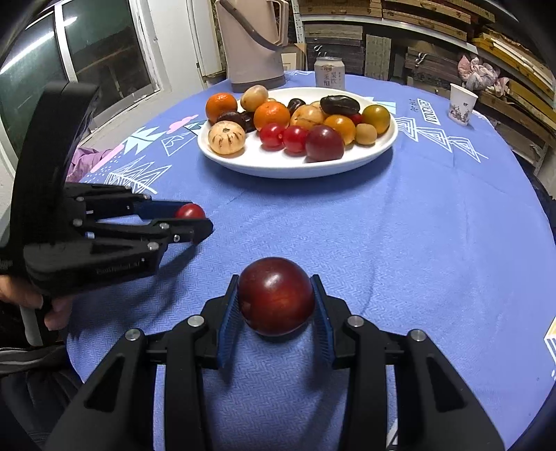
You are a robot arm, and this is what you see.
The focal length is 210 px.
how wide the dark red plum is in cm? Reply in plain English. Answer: About 3.7 cm across.
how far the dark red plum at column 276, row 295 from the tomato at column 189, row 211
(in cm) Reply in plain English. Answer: That's roughly 11.4 cm.
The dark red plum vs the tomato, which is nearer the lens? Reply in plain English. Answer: It looks like the dark red plum is nearer.
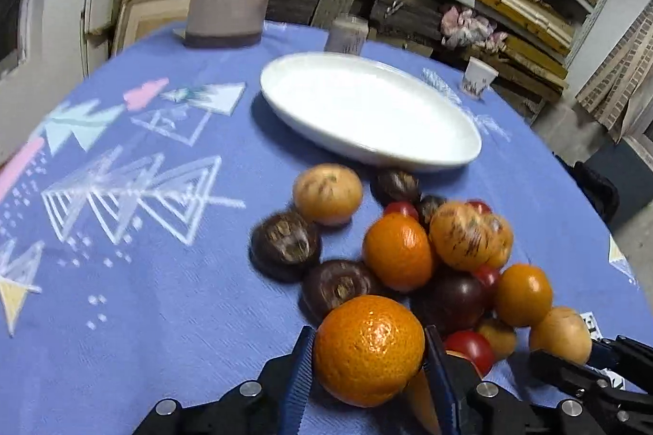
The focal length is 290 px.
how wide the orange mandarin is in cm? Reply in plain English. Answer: About 4.1 cm across.
